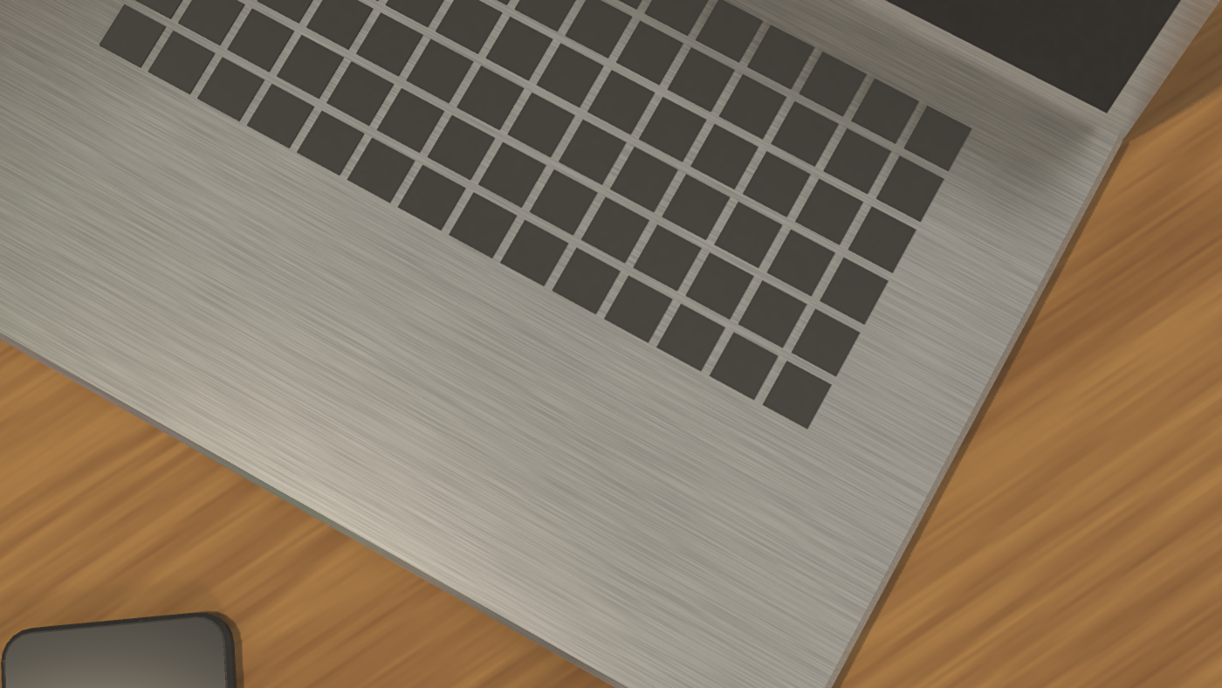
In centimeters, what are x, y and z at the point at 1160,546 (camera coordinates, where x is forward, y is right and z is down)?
(64.2, 17.2, 6.4)

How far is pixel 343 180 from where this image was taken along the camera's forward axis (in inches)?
26.00

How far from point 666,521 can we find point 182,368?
16.1 centimetres

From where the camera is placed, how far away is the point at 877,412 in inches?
25.22

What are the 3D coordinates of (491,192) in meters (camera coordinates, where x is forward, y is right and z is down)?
(0.658, -0.038, -0.049)

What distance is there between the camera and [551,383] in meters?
0.65

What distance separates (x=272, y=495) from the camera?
2.147 ft

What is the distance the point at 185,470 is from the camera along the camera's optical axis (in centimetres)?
65.7

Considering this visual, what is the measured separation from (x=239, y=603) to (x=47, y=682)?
63mm

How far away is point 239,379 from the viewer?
0.65 m

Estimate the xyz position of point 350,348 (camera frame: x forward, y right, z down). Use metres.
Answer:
(0.650, -0.083, 0.002)

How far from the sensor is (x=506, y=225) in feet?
2.15

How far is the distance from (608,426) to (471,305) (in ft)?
0.19

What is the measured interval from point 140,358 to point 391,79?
4.75 inches

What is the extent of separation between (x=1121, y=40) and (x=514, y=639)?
0.26 m

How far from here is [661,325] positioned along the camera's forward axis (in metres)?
0.65

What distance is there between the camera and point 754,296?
64.8 centimetres

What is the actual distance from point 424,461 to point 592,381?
58 millimetres
